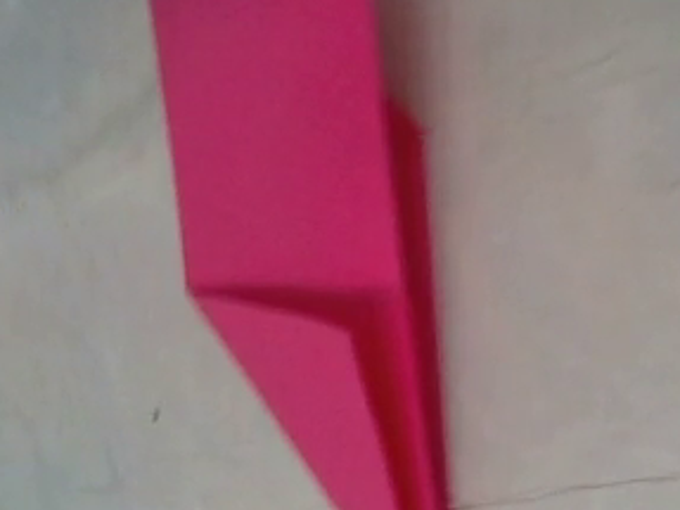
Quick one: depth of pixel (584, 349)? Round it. It's about 20 cm away.
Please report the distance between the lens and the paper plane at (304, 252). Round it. Roughly 24 cm from the viewpoint.
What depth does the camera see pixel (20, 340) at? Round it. Roughly 34 cm from the viewpoint.
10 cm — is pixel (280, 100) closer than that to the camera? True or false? false
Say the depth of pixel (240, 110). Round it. About 25 cm from the camera.
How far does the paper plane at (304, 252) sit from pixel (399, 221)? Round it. My estimate is 3 cm.
